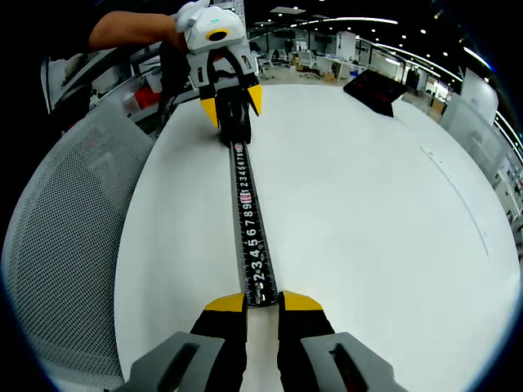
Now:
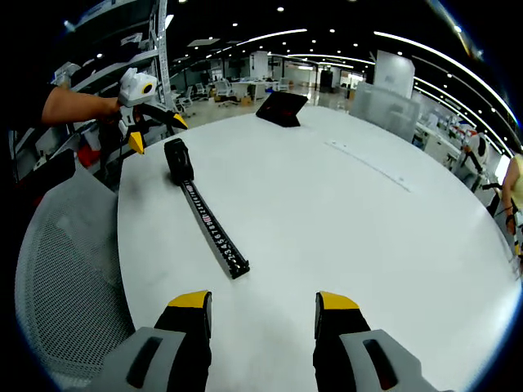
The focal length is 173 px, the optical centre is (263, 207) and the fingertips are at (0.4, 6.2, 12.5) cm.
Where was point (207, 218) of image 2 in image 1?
[246, 197]
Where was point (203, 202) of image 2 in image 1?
[251, 174]
